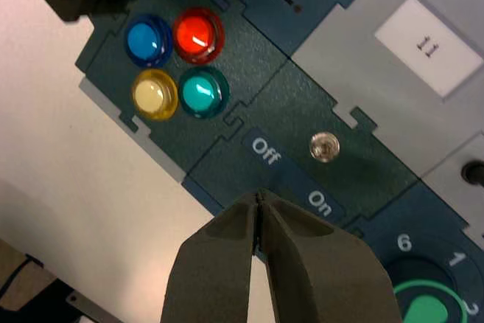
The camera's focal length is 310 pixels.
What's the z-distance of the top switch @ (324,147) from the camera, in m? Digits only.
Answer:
0.180
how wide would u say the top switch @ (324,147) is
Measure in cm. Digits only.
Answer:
1.7
